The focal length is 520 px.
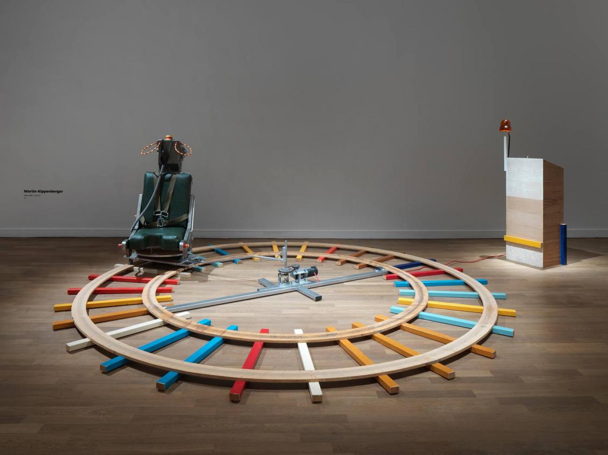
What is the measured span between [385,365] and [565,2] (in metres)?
6.29

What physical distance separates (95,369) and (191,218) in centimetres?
269

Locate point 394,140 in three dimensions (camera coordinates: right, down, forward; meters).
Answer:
(1.24, -1.20, 7.15)

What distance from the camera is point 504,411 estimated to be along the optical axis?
8.46 ft

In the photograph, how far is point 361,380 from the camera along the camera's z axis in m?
2.90

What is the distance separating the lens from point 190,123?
713cm

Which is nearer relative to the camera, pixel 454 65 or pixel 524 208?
pixel 524 208

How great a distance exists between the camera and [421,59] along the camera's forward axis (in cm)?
704

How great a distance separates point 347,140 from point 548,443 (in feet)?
17.5

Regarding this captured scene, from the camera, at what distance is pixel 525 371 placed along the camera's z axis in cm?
301

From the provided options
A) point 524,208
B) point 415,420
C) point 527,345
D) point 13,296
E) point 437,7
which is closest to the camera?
point 415,420

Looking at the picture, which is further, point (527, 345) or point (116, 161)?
point (116, 161)

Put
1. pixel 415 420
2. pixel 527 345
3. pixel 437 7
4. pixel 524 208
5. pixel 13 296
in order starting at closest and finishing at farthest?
1. pixel 415 420
2. pixel 527 345
3. pixel 13 296
4. pixel 524 208
5. pixel 437 7

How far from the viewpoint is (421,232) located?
23.9 ft

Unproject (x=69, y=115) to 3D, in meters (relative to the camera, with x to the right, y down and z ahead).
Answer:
(-3.19, -1.52, 7.09)

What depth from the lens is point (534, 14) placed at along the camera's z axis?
6984mm

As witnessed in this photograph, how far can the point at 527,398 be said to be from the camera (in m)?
2.70

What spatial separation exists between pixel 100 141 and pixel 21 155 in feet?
3.65

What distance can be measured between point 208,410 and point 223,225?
4.86 metres

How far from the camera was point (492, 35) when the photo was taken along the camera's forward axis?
7000mm

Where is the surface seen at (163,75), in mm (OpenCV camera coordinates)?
(-1902, -2054, 7043)

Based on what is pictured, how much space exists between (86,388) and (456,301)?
2904 millimetres
